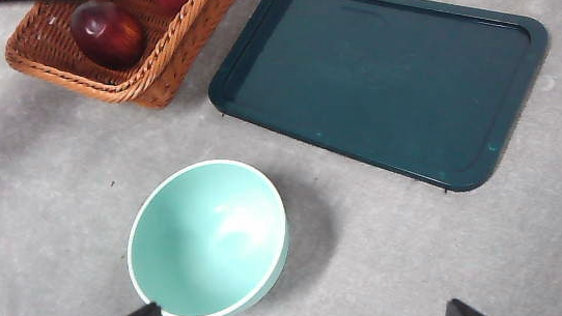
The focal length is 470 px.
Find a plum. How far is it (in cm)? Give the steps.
Position in the image: (109, 34)
Edges: (88, 59), (125, 10)
Size in the image = √((125 - 88)² + (59 - 10)²) = 61 px
Physical size ≈ 5.9 cm
Depth = focal length × physical size / size in the image = 470 × 5.9 / 61 = 45.5 cm
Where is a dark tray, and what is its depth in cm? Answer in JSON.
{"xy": [378, 76], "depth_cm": 40.7}
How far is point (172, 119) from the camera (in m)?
0.454
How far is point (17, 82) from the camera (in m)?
0.538
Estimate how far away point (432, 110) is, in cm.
38.0
